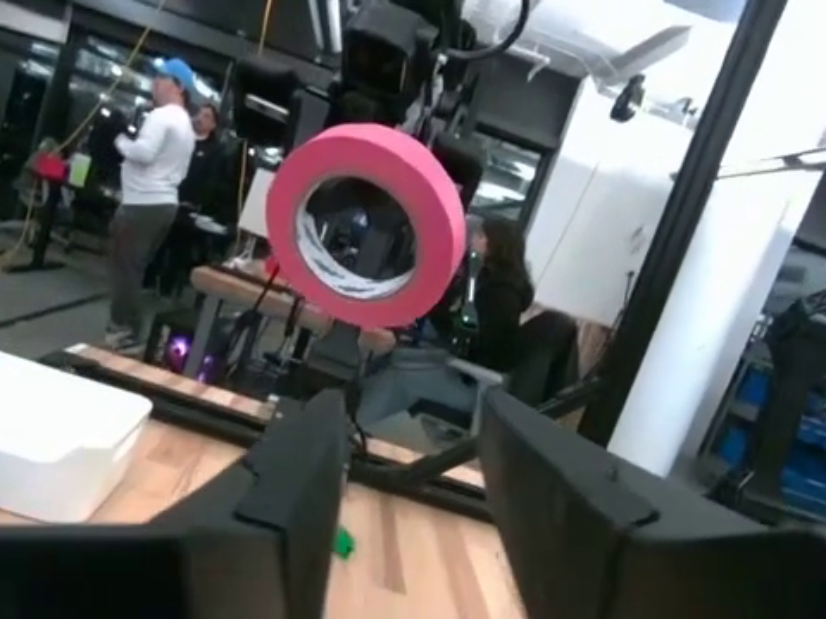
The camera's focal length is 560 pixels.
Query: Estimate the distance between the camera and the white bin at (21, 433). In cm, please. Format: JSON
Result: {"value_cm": 57.7}
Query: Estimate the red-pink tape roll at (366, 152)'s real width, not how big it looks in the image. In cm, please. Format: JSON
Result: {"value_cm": 11.5}
